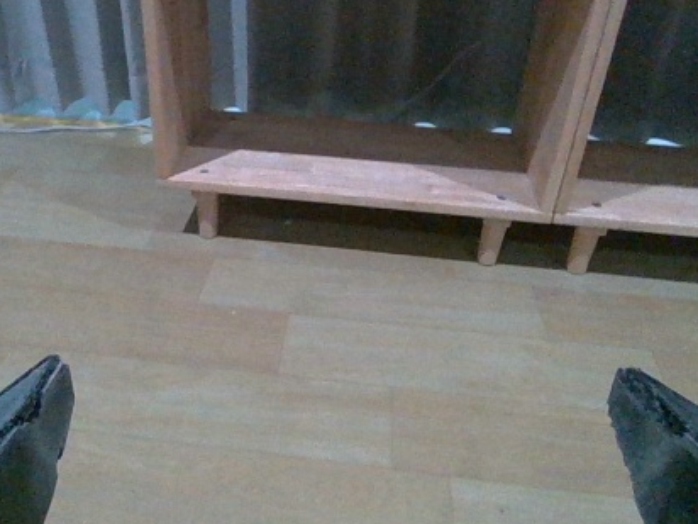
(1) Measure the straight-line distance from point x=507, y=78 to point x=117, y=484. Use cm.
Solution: Roughly 94.8 centimeters
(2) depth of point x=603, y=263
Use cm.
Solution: Roughly 113.6 centimeters
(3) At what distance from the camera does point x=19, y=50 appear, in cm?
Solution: Roughly 136.1 centimeters
